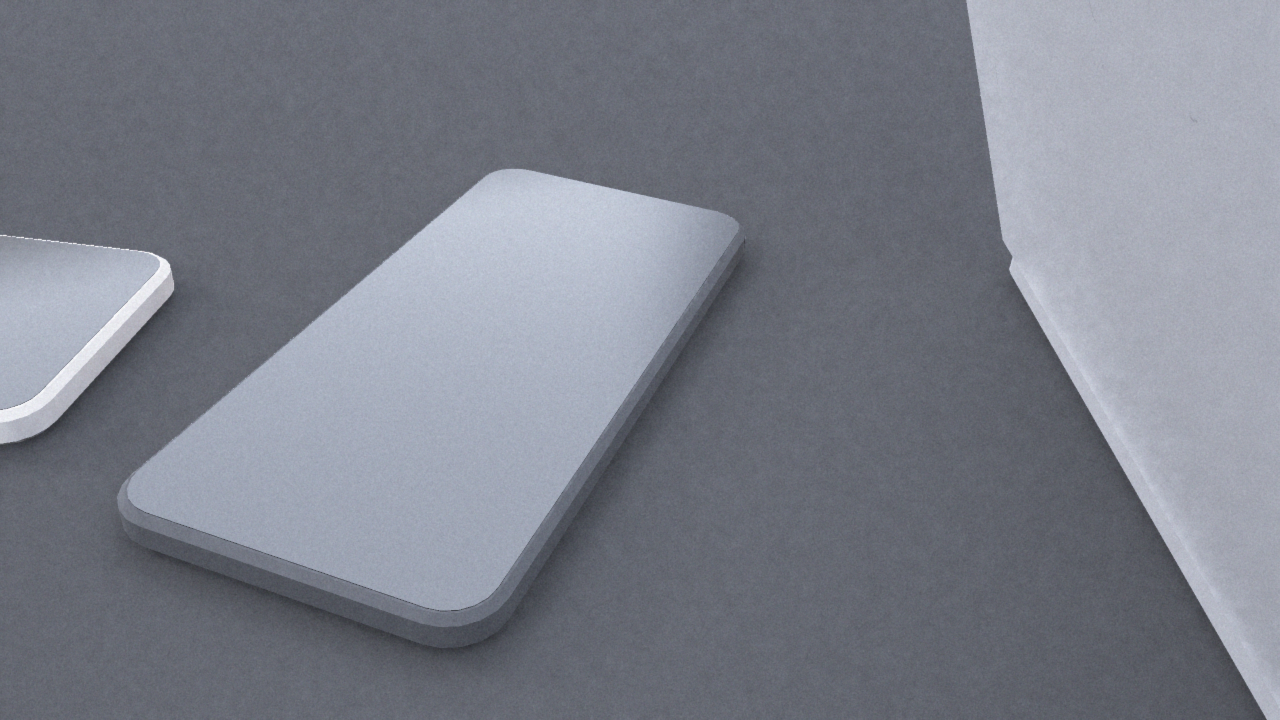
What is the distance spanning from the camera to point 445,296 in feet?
0.867

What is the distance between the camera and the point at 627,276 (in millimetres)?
276

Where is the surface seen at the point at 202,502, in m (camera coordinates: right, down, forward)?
(-0.078, 0.025, 0.203)

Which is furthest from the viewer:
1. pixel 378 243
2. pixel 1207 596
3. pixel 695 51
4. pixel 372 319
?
pixel 695 51

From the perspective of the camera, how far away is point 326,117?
365mm

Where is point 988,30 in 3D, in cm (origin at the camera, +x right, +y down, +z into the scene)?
(7.7, -7.3, 25.3)

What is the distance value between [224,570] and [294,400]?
4.3cm

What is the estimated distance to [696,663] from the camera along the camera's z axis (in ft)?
0.622

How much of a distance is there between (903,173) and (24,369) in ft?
0.812

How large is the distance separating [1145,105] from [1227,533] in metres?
0.070

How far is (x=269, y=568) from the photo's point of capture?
19.3cm

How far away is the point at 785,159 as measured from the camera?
1.171 feet

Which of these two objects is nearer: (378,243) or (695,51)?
(378,243)

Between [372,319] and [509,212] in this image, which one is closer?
[372,319]

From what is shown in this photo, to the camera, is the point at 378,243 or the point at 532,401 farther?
the point at 378,243

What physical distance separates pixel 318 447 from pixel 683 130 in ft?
0.639

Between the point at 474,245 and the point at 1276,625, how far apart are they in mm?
191

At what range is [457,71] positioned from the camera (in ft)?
1.325

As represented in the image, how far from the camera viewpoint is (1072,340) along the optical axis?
25.4 centimetres

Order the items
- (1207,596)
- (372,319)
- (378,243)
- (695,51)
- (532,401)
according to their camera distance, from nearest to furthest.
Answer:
(1207,596)
(532,401)
(372,319)
(378,243)
(695,51)

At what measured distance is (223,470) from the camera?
8.28 inches

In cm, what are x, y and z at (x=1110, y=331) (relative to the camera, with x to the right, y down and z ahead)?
(9.0, -0.5, 21.9)

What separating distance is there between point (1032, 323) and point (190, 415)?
0.651 feet
